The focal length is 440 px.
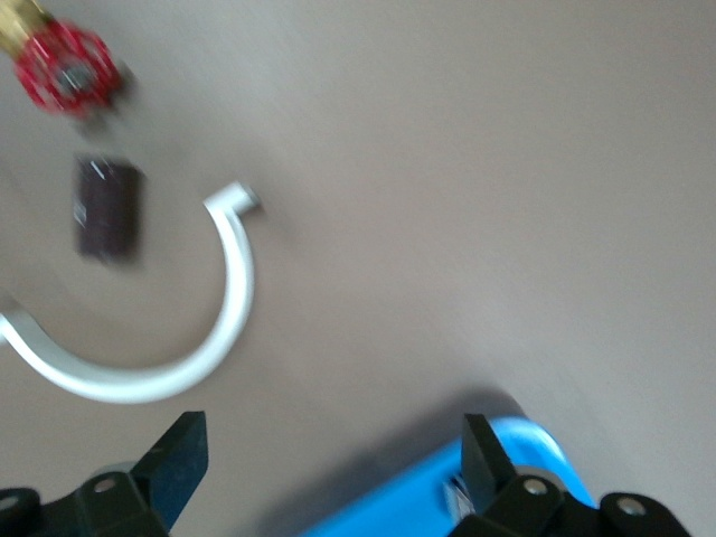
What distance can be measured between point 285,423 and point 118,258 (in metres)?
0.161

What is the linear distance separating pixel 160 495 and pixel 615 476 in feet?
1.138

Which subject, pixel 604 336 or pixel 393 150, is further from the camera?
pixel 604 336

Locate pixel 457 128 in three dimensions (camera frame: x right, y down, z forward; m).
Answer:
(0.063, -0.096, 0.285)

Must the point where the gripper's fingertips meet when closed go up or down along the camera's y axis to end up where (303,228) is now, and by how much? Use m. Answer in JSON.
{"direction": "up", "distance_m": 0.092}

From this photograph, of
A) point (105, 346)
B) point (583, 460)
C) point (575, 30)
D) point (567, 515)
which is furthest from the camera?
point (583, 460)

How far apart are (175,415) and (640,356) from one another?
34.3 centimetres

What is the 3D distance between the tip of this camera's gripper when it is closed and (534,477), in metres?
0.079

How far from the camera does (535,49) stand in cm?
27.9

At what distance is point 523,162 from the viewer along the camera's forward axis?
29.1 centimetres

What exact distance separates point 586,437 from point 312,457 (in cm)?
20.8

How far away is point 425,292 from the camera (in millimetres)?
303

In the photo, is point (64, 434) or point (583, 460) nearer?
point (64, 434)

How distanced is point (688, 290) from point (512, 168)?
0.160 m

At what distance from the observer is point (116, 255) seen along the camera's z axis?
27.5cm

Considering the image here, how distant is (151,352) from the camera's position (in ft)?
0.989

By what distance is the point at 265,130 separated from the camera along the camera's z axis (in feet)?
0.921

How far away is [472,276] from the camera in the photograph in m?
0.302

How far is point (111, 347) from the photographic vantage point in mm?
300

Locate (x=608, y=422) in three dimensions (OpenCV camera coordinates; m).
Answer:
(0.187, 0.113, 0.326)

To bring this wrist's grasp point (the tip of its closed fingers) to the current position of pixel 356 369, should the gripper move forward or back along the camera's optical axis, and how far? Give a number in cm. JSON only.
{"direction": "forward", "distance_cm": 14.6}

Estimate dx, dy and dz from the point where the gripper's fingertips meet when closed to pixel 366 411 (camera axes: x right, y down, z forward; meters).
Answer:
(0.014, 0.038, 0.151)

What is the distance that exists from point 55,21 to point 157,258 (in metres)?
0.155

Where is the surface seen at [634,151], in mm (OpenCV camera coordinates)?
(186, -83, 293)

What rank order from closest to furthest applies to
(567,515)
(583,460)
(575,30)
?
1. (567,515)
2. (575,30)
3. (583,460)

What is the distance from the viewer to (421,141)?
28.6 cm

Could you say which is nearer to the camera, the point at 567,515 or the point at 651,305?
the point at 567,515
